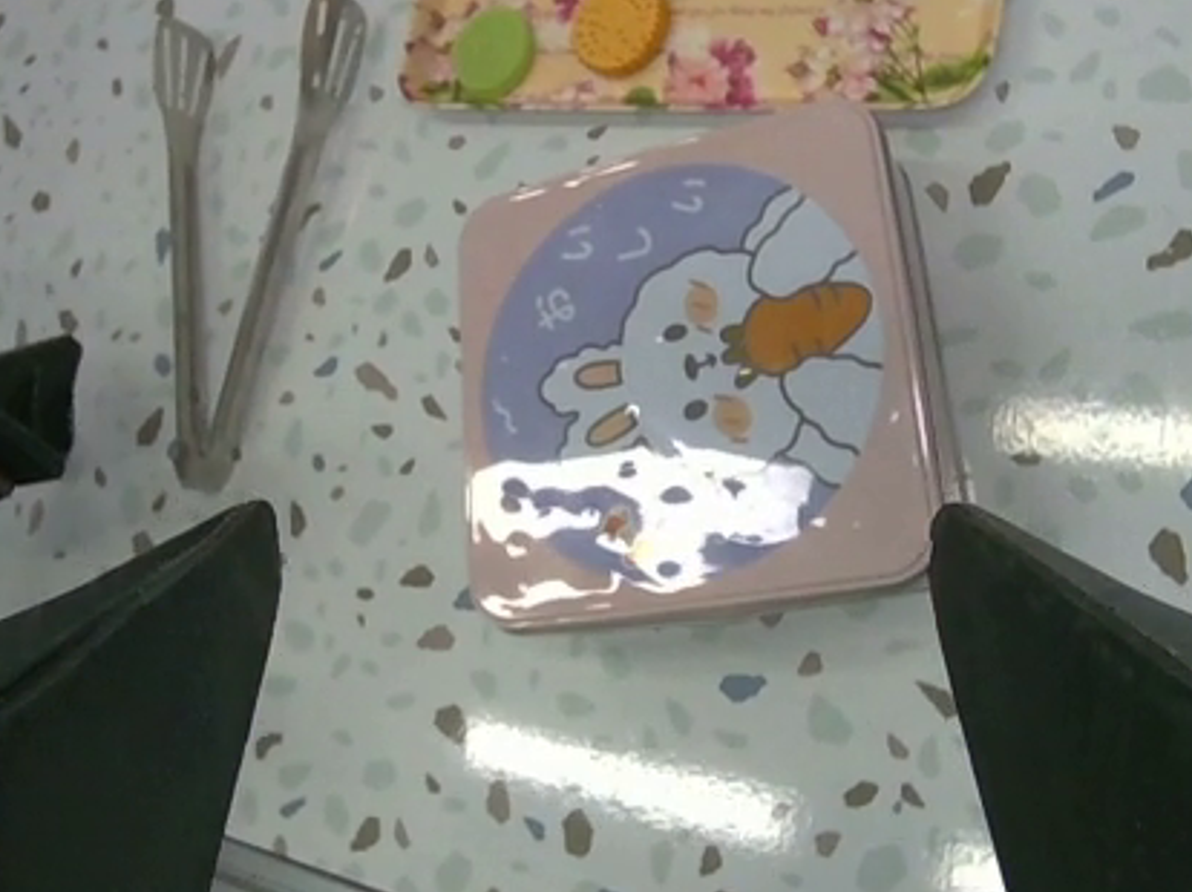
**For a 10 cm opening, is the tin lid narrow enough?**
No

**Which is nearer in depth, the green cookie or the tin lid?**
tin lid

